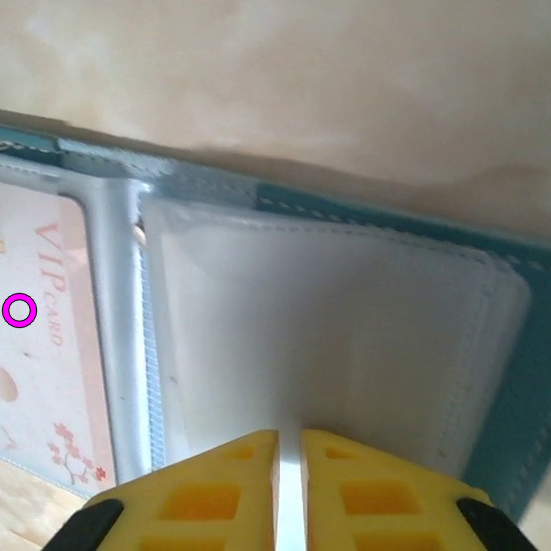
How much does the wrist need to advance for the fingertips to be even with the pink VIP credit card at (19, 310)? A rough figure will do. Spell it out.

two centimetres

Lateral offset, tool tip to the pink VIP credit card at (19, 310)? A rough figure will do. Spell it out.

left by six centimetres

